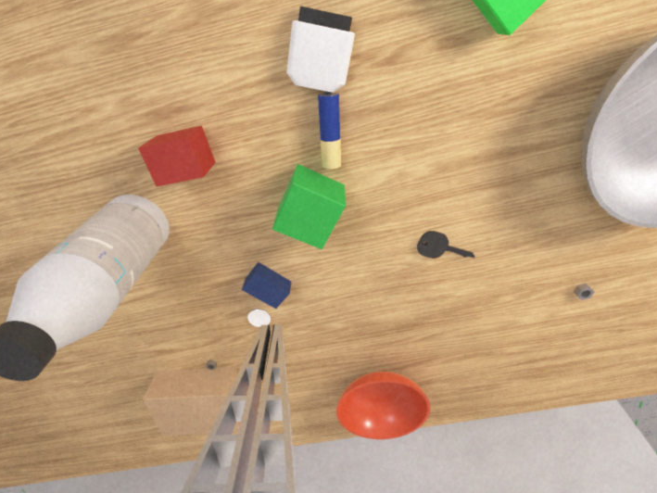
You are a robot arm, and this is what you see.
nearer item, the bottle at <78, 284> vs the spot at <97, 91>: the bottle at <78, 284>
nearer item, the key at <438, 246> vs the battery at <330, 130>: the battery
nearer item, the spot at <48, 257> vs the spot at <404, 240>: the spot at <48, 257>
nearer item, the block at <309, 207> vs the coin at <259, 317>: the block
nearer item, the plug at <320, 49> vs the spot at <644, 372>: the plug at <320, 49>
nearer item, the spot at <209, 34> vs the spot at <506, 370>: the spot at <209, 34>
